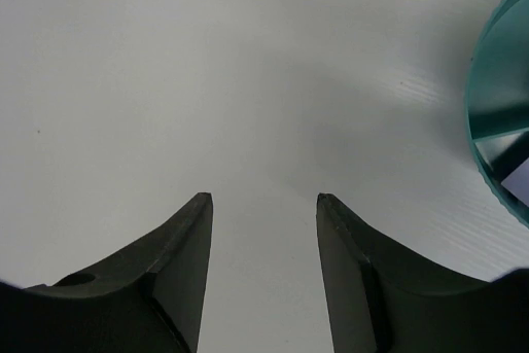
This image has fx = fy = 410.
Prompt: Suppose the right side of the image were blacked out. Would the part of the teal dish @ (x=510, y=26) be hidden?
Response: yes

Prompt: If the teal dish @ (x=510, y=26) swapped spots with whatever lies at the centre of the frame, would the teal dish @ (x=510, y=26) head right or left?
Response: left

